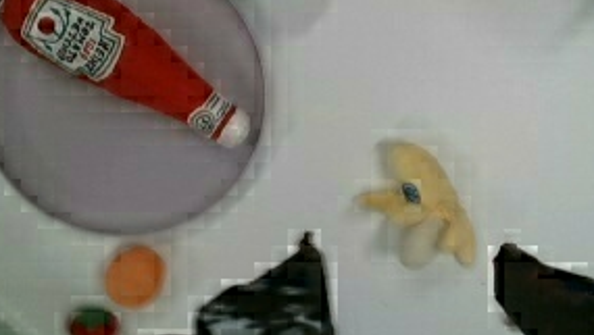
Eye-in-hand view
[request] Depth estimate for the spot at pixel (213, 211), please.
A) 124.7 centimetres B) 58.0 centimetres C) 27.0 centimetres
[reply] B
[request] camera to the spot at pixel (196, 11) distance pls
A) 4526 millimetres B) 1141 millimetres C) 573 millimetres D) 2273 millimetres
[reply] C
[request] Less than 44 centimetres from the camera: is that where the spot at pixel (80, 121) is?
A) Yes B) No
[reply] B
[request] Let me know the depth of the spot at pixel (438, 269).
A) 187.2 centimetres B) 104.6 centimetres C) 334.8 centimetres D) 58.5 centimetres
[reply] D
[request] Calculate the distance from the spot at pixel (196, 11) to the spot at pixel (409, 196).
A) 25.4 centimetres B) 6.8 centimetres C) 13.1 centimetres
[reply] A
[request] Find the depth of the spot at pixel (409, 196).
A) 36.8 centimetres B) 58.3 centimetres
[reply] B
